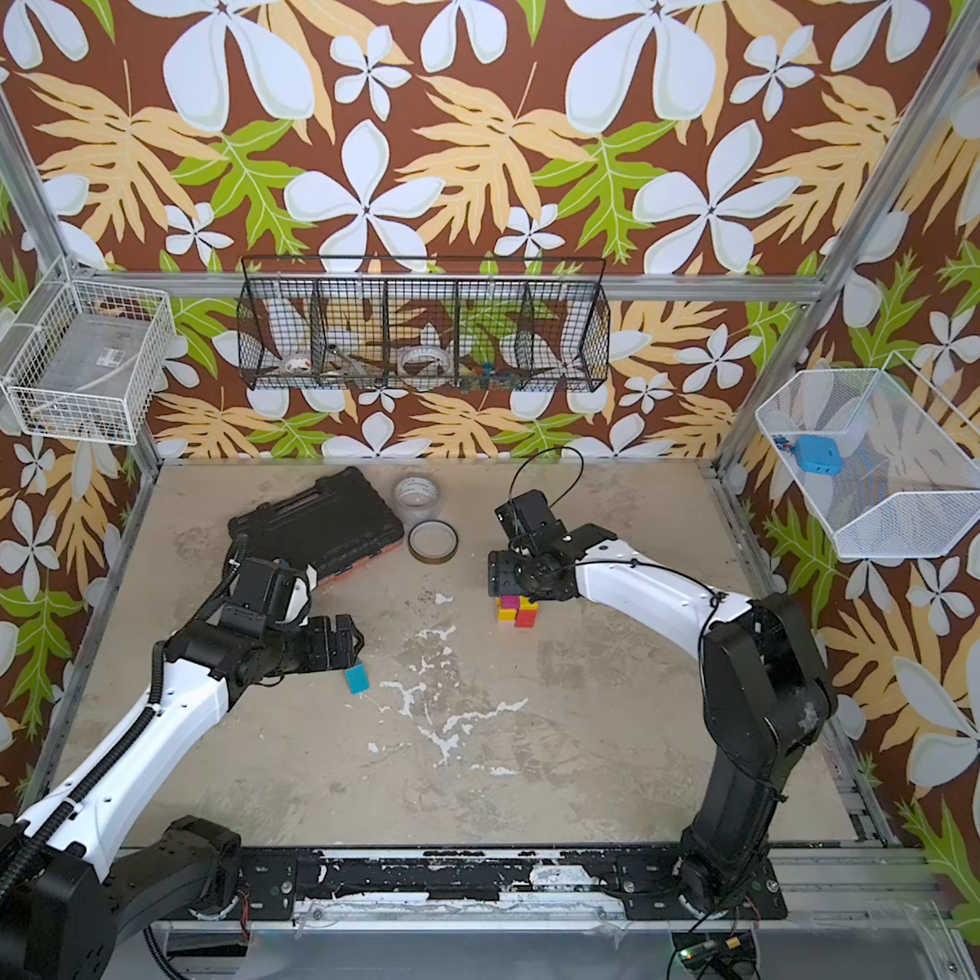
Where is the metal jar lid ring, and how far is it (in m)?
(428, 536), 1.105 m
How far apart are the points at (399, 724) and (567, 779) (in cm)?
24.9
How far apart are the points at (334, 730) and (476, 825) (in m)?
0.238
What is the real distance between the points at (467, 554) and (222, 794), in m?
0.546
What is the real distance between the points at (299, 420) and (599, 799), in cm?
84.6
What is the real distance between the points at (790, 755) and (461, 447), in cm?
83.4
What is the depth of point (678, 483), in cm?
121.4
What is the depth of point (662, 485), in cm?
121.7
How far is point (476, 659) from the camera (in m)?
0.959
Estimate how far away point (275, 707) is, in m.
0.905
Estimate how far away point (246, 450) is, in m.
1.248
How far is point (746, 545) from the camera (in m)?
1.147
